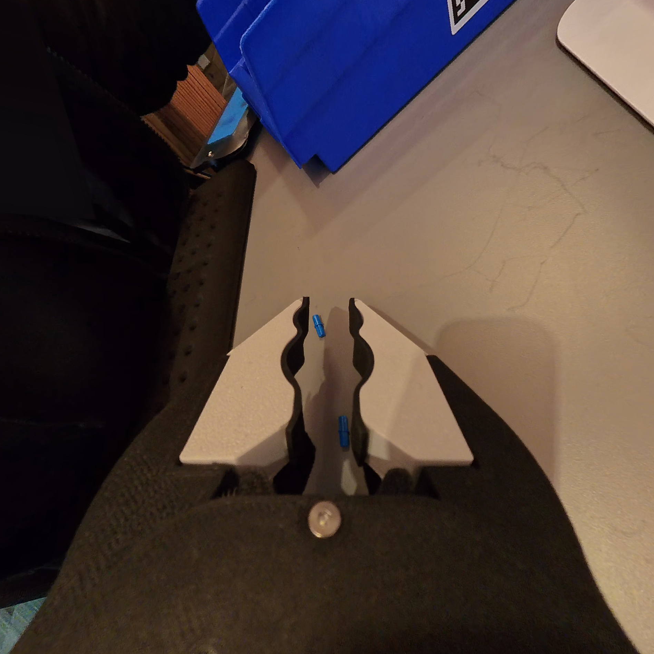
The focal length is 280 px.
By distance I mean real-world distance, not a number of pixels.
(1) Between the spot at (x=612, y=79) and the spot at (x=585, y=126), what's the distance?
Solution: 2.3 cm
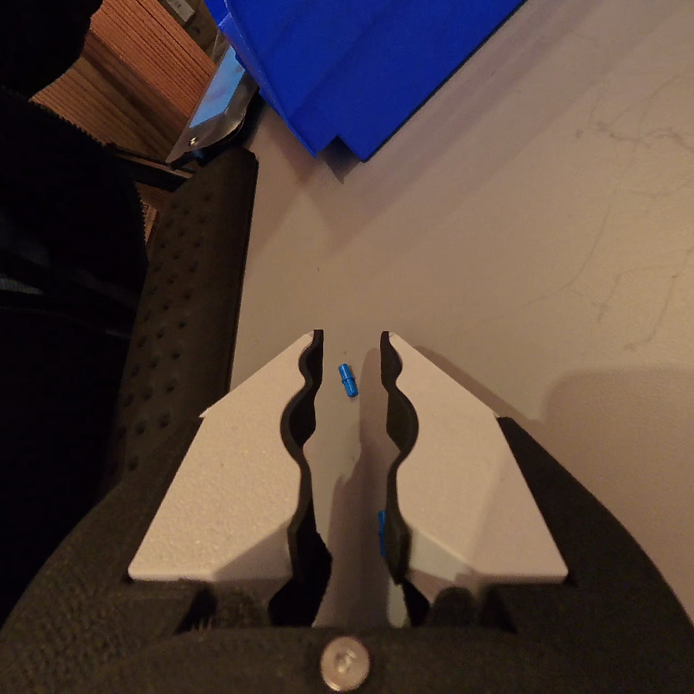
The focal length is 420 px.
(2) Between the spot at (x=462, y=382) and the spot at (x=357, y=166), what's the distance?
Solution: 15.8 cm
